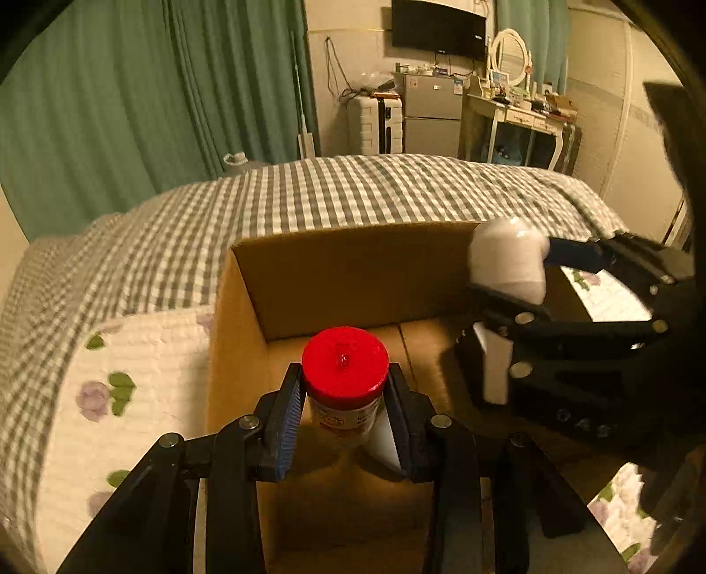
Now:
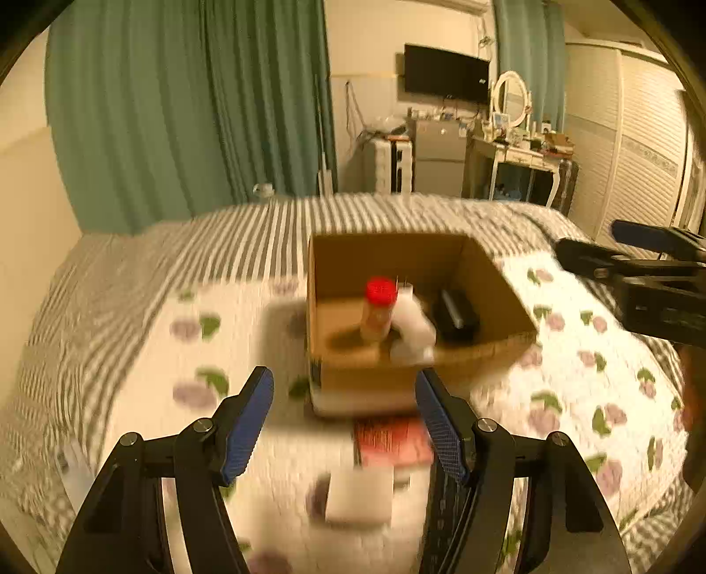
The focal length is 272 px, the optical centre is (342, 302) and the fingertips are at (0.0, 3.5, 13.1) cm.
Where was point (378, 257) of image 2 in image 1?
[364, 266]
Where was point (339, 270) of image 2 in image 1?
[294, 295]
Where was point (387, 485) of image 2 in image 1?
out of view
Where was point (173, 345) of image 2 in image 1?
[80, 425]
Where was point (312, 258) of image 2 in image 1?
[227, 285]
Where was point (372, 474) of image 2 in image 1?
out of view
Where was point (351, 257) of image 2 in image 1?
[311, 272]
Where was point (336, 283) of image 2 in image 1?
[290, 317]
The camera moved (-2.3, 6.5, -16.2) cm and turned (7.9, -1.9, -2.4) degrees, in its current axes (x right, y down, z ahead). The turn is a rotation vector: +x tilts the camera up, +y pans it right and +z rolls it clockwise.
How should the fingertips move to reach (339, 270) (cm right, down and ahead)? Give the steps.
Match in image 1: (294, 295)
Lens distortion: small
Without the rotation = (294, 295) rotated by (-7.9, 1.9, 2.4) degrees = (303, 331)
Parallax in y = 331 − 270 = 61 px
Pixels from centre = 331 − 302 = 29 px
Depth = (focal length × move down − pixels from centre × move ahead) ÷ parallax = (272 × 6.5 − 29 × (-16.2)) ÷ 61 = (1768 − (-469.8)) ÷ 61 = 2237.8 ÷ 61 = 36.7 cm
Right of the camera = (x − centre x) × depth ÷ focal length = (339 − 342) × 36.7 ÷ 272 = -0.4 cm
Down from the camera = (y − centre y) × depth ÷ focal length = (270 − 302) × 36.7 ÷ 272 = -4.3 cm
From the fingertips = (right, down, depth) − fingertips = (-0.4, -4.3, 36.7) − (0.0, 3.5, 13.1) = (-0.4, -7.8, 23.6) cm
Between the fingers? no
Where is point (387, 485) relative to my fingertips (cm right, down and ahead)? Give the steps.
Match in image 1: out of view, so can't triangulate
Depth by eye ≈ 17.8 cm
Right of the camera ≈ 3.5 cm
Down from the camera ≈ 14.5 cm
From the fingertips = (right, down, depth) − fingertips = (3.5, 14.5, 17.8) − (0.0, 3.5, 13.1) = (3.5, 11.0, 4.7) cm
Between the fingers? no
